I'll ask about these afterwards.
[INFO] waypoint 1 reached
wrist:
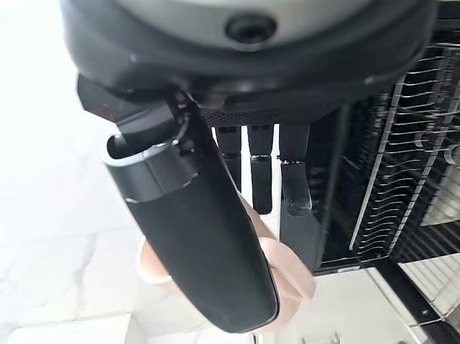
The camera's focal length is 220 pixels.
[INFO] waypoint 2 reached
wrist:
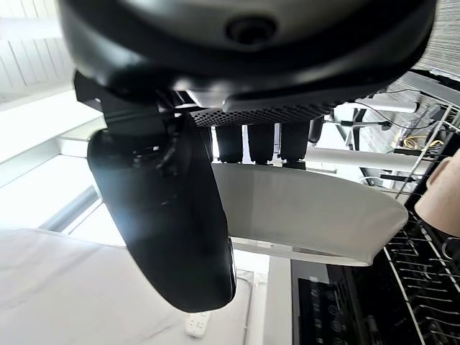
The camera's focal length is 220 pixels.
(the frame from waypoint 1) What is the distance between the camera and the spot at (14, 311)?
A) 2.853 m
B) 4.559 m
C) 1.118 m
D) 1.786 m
C
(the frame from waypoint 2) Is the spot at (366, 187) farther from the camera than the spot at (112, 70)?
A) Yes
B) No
A
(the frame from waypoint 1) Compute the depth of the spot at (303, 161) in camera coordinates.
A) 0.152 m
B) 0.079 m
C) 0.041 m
A
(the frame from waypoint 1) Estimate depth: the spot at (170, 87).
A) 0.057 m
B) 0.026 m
A
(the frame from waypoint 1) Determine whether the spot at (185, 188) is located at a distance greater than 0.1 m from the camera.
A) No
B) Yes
A
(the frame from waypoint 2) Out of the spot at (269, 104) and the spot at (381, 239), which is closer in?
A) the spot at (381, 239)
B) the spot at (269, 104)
B
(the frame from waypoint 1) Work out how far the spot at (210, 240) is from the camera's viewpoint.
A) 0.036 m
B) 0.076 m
B
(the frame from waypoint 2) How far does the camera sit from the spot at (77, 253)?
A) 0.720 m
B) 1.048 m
B
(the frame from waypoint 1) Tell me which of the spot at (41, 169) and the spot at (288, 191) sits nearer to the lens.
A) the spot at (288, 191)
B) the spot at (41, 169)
A
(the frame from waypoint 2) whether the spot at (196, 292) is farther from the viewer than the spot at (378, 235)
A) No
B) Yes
A
